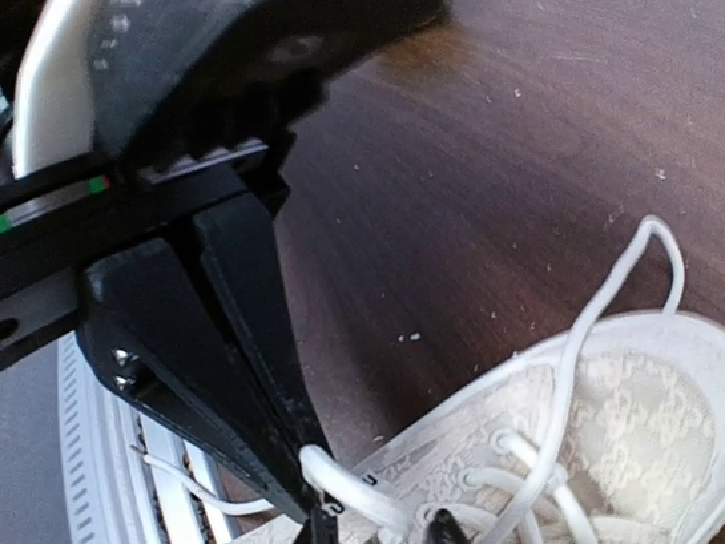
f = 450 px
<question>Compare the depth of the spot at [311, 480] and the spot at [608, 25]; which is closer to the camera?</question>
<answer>spot at [311, 480]</answer>
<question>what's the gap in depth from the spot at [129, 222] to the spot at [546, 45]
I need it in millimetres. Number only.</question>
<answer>224</answer>
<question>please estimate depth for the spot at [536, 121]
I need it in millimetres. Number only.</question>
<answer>263</answer>
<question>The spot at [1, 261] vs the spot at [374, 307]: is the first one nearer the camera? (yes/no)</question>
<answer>Yes</answer>
